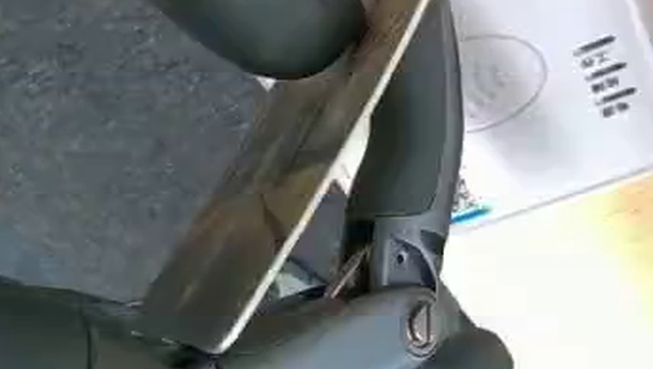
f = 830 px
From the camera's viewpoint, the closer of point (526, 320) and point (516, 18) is point (516, 18).
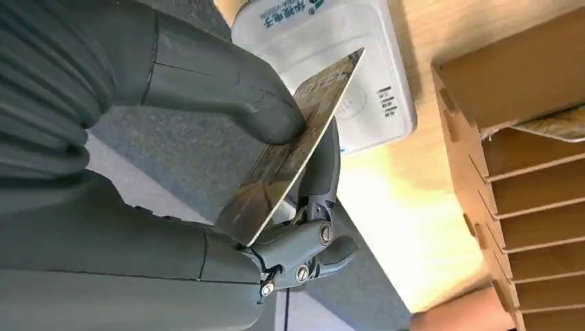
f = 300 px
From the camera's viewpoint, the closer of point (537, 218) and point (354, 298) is point (537, 218).
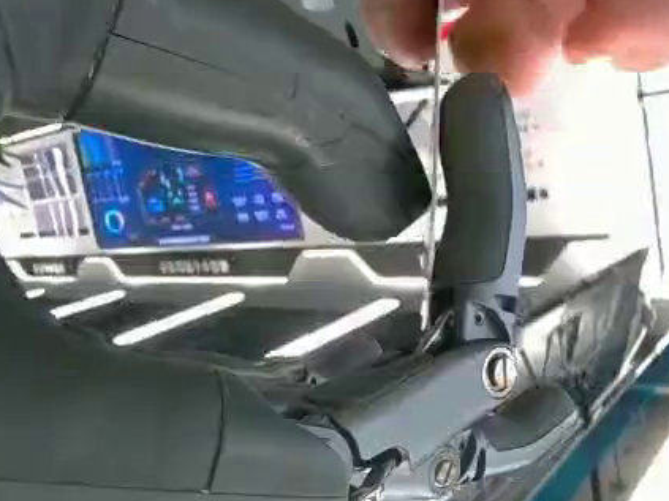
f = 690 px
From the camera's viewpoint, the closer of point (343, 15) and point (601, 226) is point (343, 15).
